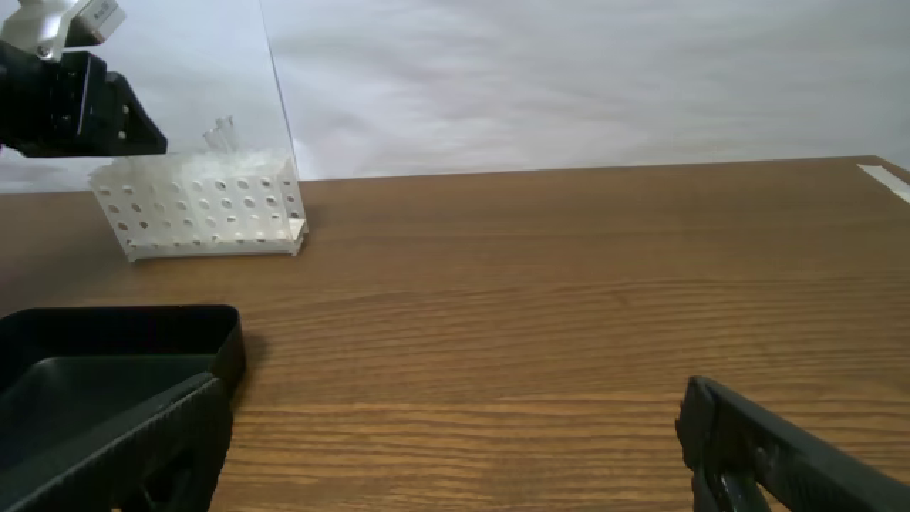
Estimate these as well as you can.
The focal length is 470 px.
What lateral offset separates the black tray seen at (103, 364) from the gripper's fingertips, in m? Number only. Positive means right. -0.269
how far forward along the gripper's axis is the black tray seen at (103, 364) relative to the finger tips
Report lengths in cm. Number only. 19.3
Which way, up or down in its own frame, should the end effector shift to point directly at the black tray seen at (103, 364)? down
